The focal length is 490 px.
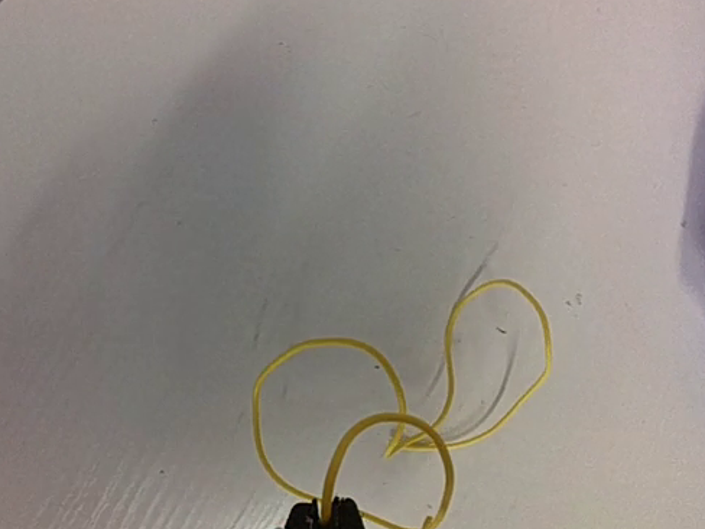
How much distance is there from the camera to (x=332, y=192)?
182mm

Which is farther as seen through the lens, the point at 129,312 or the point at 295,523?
the point at 129,312

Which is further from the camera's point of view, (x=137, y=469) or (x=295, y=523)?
(x=137, y=469)

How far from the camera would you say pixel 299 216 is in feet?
0.584

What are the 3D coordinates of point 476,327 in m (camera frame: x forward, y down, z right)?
(0.184, 0.024, 0.047)

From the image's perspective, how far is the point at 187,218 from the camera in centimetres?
17.0

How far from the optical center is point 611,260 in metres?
0.201

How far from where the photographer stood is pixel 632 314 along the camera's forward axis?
0.200m

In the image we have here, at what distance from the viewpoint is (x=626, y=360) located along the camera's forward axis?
0.196m

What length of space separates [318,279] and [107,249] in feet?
0.256

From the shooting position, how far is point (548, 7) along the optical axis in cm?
22.0

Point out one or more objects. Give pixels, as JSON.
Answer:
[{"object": "yellow cable", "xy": [325, 344]}]

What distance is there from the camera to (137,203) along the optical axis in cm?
16.8

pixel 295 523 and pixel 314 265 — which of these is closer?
pixel 295 523

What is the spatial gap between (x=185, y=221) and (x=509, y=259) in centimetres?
12.5

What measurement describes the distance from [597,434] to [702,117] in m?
0.193

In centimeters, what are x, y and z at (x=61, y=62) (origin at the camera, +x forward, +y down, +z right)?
(16.9, -8.6, -12.1)

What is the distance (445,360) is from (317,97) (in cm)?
11.3
